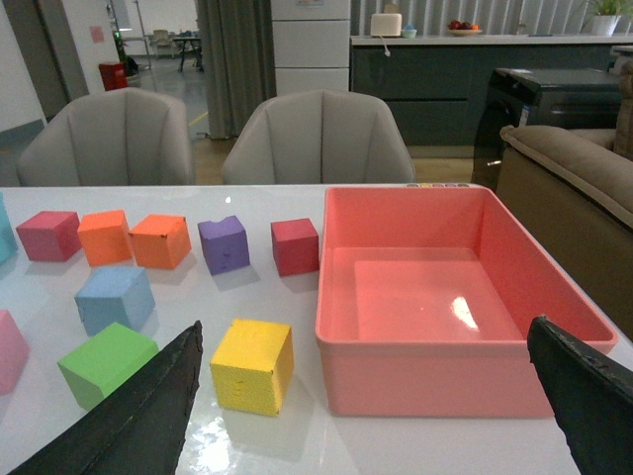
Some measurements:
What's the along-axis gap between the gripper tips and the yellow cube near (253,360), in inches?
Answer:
6.9 in.
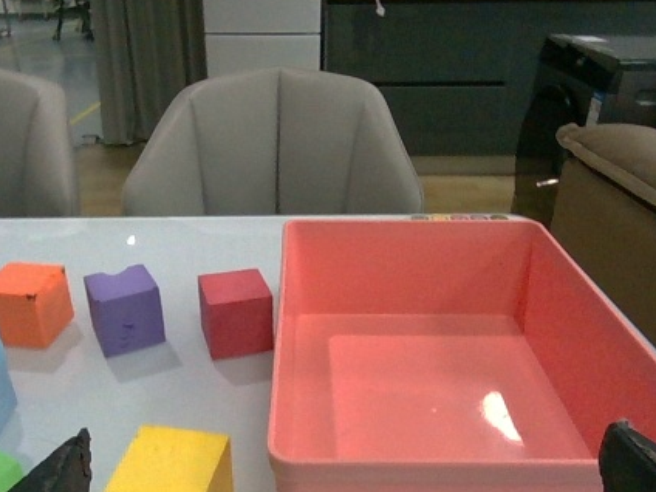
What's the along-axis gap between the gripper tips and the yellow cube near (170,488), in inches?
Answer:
7.0 in.
